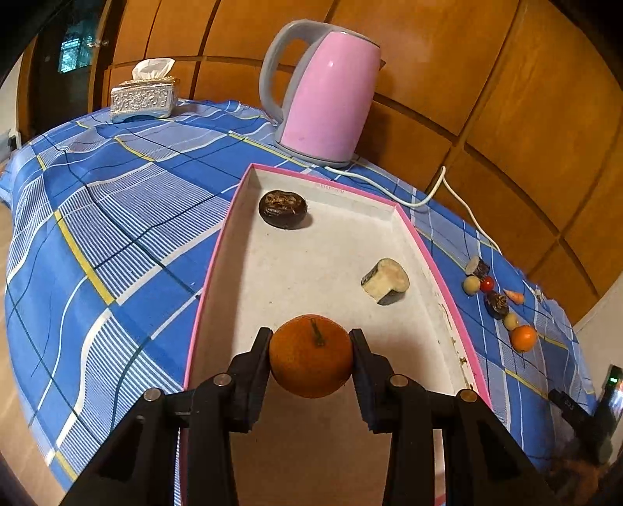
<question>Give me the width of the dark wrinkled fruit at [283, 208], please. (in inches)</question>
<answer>1.7 inches.</answer>
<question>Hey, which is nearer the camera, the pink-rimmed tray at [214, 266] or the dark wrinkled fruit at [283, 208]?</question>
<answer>The pink-rimmed tray.</answer>
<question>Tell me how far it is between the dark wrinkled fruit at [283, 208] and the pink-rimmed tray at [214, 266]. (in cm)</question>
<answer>9.2 centimetres.</answer>
